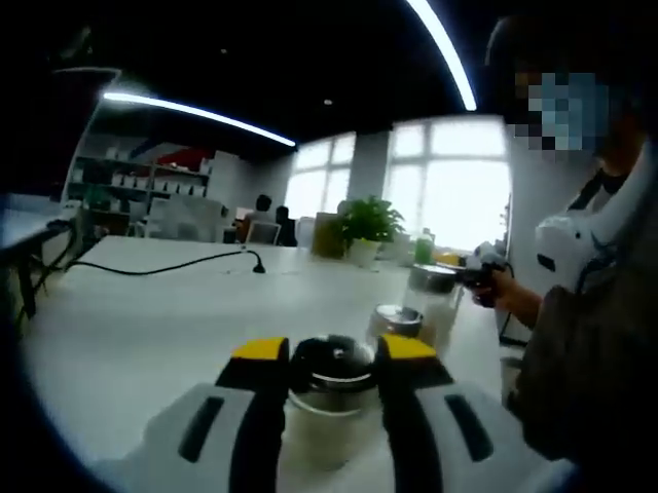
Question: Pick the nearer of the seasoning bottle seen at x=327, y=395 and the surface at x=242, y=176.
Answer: the seasoning bottle seen at x=327, y=395

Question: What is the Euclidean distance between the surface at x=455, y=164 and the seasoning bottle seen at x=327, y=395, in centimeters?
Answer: 287.0 centimeters

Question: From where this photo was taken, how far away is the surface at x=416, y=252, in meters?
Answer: 0.774 meters

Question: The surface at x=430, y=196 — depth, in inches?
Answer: 98.0 inches

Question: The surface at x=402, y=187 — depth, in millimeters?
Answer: 2754 millimeters

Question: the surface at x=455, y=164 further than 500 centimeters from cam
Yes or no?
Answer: no

